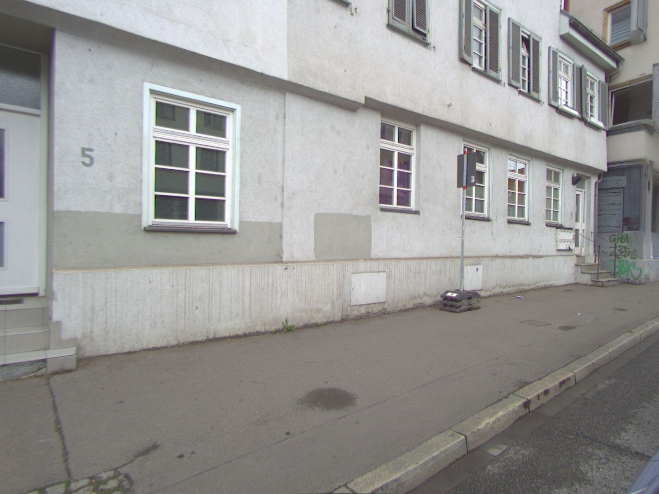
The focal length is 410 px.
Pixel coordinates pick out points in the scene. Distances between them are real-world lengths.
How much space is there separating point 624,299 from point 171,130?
9.87 metres

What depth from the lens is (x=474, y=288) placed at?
8.91m

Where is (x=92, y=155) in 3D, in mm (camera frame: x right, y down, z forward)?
(-2612, -977, 4623)

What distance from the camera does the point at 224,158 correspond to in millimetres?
5667

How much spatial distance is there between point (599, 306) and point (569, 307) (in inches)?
28.2

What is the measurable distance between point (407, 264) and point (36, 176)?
568 centimetres

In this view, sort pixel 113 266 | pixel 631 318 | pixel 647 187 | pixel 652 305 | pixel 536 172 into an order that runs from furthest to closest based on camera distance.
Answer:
pixel 647 187 > pixel 536 172 > pixel 652 305 > pixel 631 318 > pixel 113 266

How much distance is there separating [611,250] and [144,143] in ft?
48.7

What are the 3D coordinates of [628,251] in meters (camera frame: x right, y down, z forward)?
(9.97, 0.15, 13.20)

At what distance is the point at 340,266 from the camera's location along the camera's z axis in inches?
257

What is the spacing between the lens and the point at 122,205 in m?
4.83

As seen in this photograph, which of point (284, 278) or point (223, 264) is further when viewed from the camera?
point (284, 278)

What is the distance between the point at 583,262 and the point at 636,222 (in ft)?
8.87

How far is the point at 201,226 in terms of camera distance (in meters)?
5.41

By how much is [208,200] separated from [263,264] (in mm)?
1107

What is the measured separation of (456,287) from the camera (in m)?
8.49

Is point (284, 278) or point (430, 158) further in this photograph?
point (430, 158)

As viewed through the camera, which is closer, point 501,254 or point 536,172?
point 501,254

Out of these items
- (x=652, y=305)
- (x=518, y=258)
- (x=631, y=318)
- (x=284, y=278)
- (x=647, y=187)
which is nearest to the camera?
(x=284, y=278)

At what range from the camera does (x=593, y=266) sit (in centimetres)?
1246

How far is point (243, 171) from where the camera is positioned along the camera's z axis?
5.72 metres

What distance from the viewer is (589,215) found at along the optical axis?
13182 mm

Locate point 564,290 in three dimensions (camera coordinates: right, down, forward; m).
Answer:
(6.06, 1.09, 10.30)
